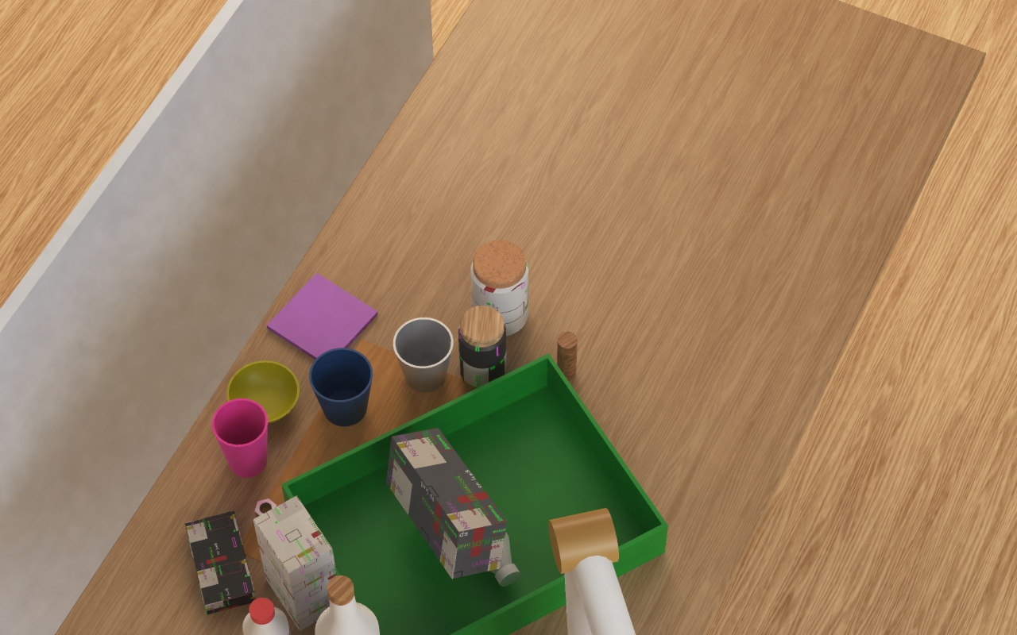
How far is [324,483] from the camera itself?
293.3 cm

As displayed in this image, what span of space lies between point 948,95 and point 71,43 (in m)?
1.80

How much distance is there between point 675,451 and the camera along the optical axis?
2997 millimetres

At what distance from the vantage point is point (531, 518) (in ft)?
9.64

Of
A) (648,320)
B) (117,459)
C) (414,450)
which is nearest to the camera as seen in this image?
(414,450)

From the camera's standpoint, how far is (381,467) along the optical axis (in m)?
2.98

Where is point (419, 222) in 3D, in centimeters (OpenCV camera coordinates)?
(-12.8, -13.6, 320.4)

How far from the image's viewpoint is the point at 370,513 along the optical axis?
2.94 meters

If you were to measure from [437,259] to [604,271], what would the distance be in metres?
0.24

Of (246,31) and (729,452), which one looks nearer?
(729,452)

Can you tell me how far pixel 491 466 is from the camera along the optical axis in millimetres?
2981

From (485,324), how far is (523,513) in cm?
25.5

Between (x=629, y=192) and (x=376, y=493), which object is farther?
(x=629, y=192)

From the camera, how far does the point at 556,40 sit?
3.39 m

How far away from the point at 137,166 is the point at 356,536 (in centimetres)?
60.5

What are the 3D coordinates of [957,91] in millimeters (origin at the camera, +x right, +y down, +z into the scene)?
(668, -336, 3330)

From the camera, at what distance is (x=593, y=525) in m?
2.45
